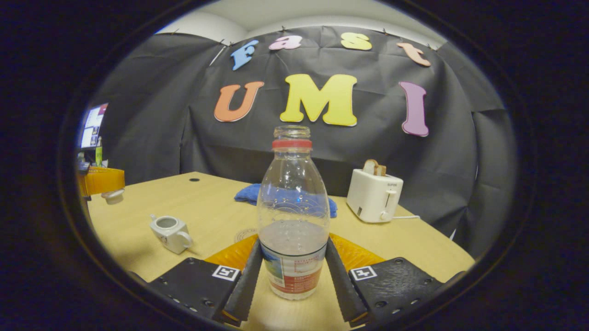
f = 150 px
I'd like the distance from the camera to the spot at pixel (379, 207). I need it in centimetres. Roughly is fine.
40cm
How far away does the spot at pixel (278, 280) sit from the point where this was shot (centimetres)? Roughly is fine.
12cm
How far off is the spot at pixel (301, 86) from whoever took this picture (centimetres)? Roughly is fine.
61cm
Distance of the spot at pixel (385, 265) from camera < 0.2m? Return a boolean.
True
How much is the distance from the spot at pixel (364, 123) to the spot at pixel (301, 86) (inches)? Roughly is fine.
14in
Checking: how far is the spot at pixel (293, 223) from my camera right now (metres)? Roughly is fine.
0.11m
